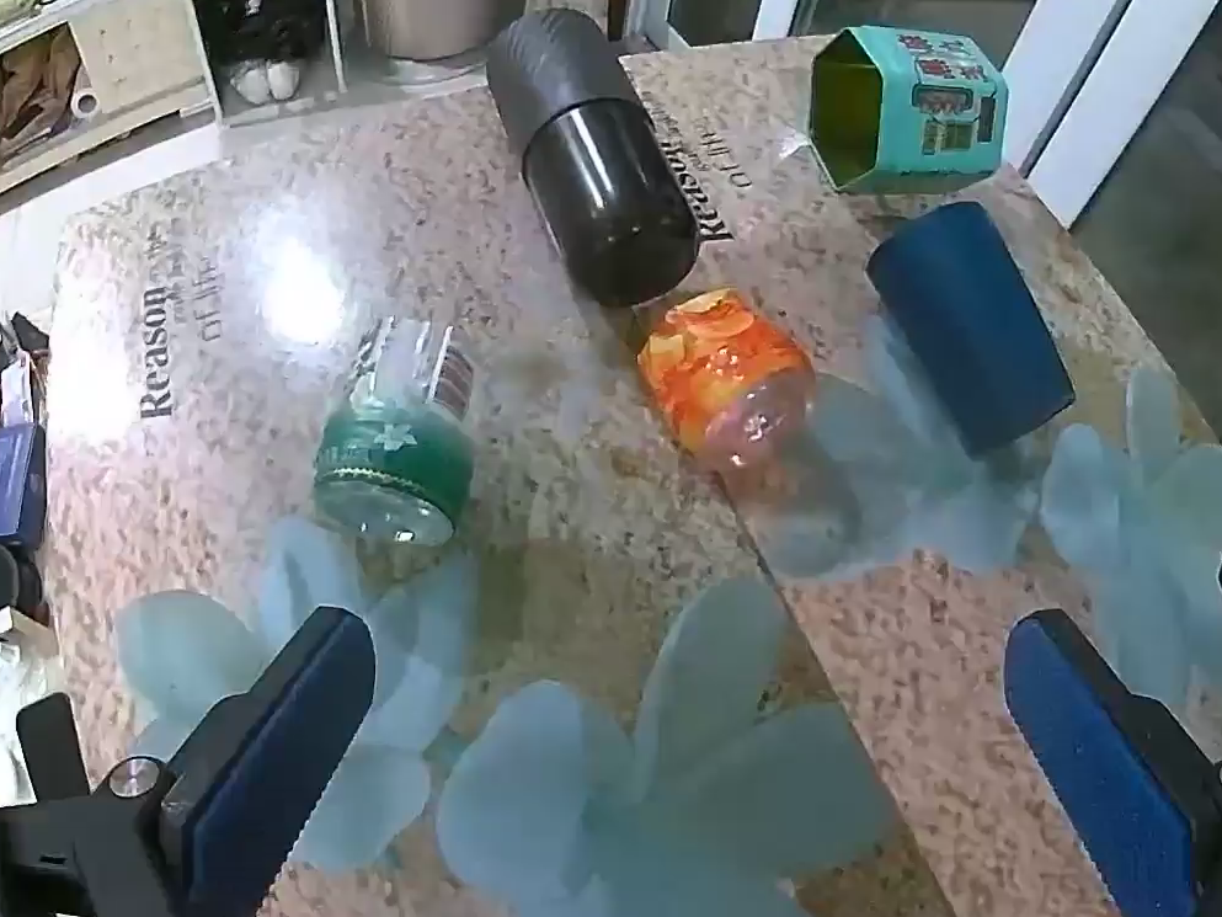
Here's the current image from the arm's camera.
Which way, right or left, is the correct direction to pan the camera to centre the dark blue cup?
Answer: right
If the dark blue cup were shoved to the left across the picture, would it head toward the edge or the middle?
Answer: the middle
